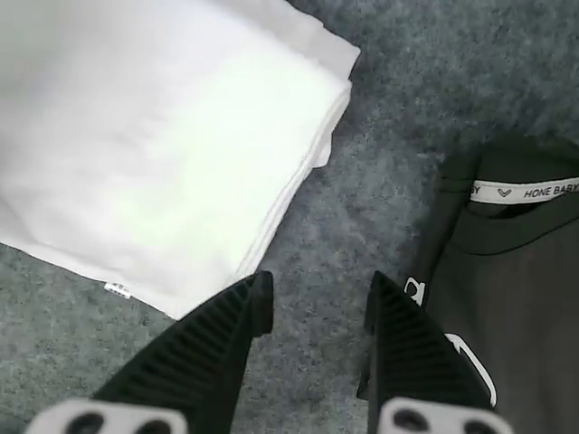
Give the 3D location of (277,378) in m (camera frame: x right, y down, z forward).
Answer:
(-0.005, 0.103, 0.257)

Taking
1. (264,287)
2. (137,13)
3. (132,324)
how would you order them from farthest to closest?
(132,324) → (137,13) → (264,287)

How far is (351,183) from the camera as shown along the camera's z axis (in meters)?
0.21

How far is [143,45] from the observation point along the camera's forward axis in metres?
0.18

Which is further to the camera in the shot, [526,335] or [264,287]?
[526,335]

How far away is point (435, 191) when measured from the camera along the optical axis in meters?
0.21

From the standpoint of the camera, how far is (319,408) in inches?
10.51

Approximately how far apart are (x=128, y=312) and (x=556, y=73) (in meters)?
0.25

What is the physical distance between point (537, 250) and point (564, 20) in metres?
0.10

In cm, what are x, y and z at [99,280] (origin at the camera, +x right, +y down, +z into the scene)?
(-10.4, 3.7, 22.9)

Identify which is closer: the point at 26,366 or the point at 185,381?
the point at 185,381

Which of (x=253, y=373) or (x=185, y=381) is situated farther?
(x=253, y=373)

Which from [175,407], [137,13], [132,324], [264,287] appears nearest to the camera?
[175,407]

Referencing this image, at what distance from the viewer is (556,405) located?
0.742 feet

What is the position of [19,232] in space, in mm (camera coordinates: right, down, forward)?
(-141, 10, 217)

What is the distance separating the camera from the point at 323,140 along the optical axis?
0.19 meters

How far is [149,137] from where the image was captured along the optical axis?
20.0 cm

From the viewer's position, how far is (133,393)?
0.262ft

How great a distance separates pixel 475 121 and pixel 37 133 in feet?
0.69

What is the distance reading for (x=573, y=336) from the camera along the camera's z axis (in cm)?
20.8

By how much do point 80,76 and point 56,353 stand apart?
0.17 metres

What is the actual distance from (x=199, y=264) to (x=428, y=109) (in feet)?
0.46

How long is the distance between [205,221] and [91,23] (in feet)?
0.34
